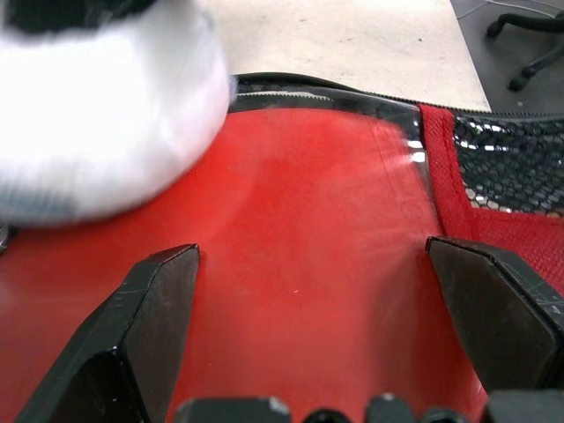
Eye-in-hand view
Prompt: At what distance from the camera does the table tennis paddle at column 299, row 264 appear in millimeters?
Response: 106 millimeters

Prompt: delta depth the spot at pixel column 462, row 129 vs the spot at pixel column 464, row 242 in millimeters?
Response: 37 millimeters

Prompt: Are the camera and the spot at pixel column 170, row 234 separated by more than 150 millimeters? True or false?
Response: false

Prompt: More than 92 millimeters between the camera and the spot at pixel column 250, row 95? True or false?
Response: true

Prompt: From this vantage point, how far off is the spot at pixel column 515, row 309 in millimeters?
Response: 66 millimeters

